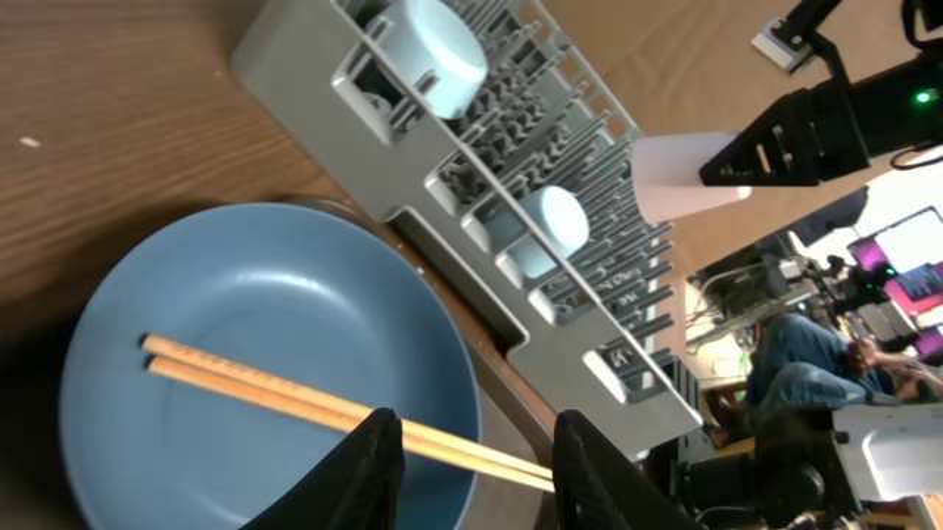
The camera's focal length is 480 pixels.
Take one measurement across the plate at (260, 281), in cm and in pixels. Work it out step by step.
Real size: about 19.2 cm
Edges: (60, 427), (433, 293)
Apparent size = sqrt((433 - 60)^2 + (427 - 293)^2) = 396 px
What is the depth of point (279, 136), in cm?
35.7
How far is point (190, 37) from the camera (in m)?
0.343
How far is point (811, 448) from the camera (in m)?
0.388
